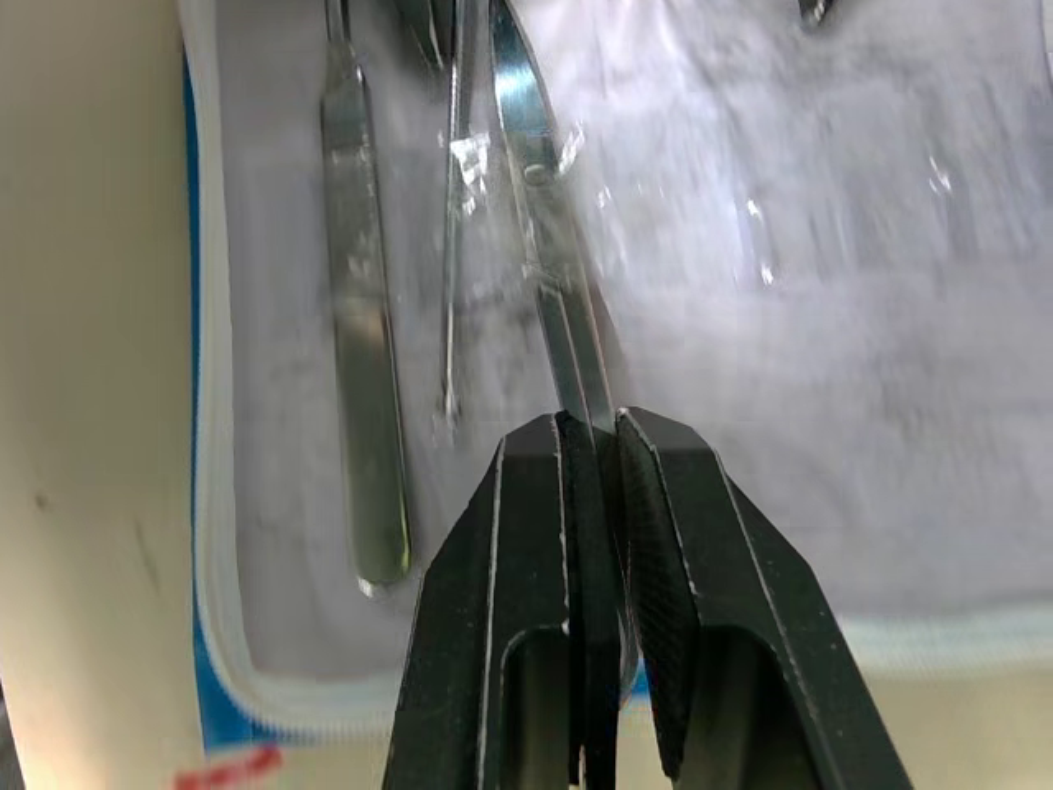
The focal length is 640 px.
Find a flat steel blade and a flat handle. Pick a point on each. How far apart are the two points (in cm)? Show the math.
Flat steel blade: at (547, 297), depth ~ 10.9 cm
Flat handle: at (366, 413), depth ~ 10.8 cm
Difference across the image ~ 3.7 cm
Depth difference = 10.9 - 10.8 = 0.1 cm
Distance = sqrt(difference across the image**2 + depth difference**2) = sqrt(3.7**2 + 0.1**2) = 3.7 cm
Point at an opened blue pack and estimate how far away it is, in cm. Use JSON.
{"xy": [203, 496], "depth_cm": 10.7}
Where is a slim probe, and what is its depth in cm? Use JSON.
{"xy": [453, 216], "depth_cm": 11.2}
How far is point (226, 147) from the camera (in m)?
0.115
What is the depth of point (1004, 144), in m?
0.122
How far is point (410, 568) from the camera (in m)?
0.107
